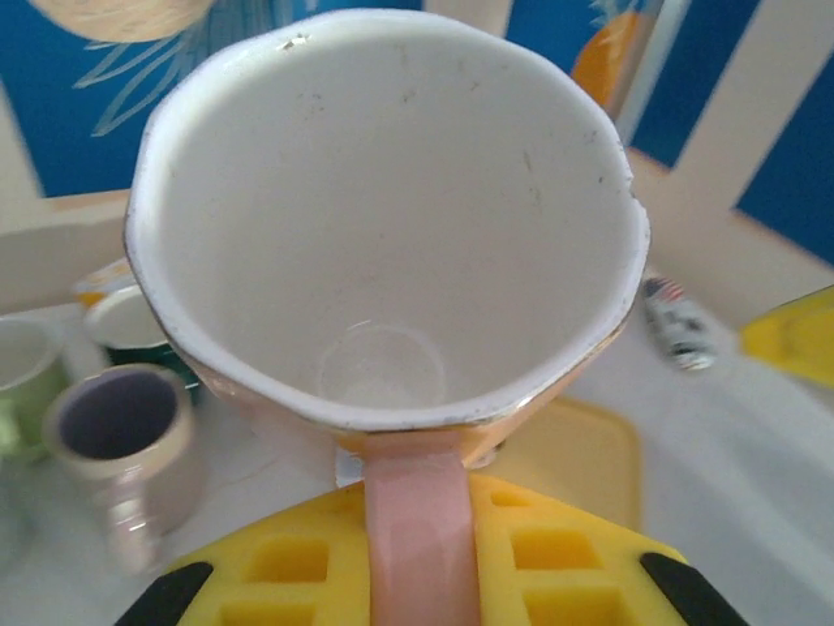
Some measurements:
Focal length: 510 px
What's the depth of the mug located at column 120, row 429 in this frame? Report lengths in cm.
37.4 cm or so.

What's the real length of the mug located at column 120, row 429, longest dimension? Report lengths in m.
About 0.138 m, I think.

